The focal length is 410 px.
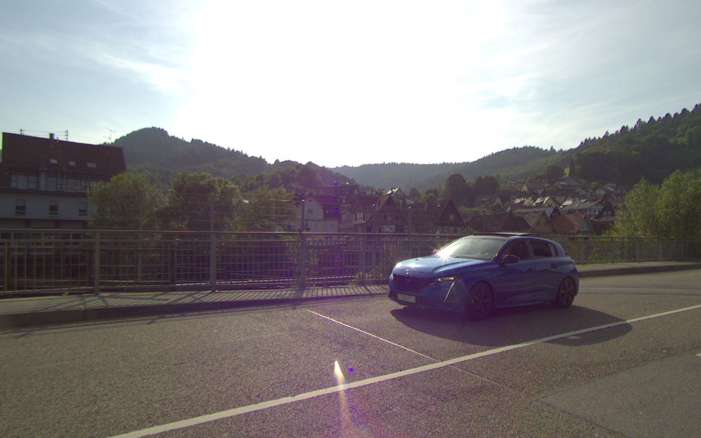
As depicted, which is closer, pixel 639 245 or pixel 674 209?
pixel 639 245

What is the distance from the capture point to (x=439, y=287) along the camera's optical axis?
8037 mm

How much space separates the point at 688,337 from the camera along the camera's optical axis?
244 inches

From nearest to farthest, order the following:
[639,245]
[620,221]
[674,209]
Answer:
1. [639,245]
2. [674,209]
3. [620,221]

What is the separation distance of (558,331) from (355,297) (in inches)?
159

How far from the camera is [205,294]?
8404mm

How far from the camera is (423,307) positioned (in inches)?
315

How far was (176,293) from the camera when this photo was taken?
844 centimetres

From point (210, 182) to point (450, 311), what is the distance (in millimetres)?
42213

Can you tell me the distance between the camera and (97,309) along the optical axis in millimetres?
6489

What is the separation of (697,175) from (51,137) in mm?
71312

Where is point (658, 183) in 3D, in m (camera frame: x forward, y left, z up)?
(24.87, -17.91, 1.93)

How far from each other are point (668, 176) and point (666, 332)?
2393cm

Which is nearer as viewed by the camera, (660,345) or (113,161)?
(660,345)

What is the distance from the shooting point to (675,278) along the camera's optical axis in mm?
14376

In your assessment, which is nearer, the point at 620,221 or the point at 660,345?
the point at 660,345

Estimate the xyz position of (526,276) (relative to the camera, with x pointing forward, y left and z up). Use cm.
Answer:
(778, -326, -103)

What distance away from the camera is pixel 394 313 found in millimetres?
7357

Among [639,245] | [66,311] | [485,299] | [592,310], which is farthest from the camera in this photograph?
[639,245]

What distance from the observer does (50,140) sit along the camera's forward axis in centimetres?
5808

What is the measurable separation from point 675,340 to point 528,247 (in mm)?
2782

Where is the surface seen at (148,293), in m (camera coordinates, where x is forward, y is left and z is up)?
(8.36, 4.17, -1.48)

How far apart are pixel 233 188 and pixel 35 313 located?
42661 mm
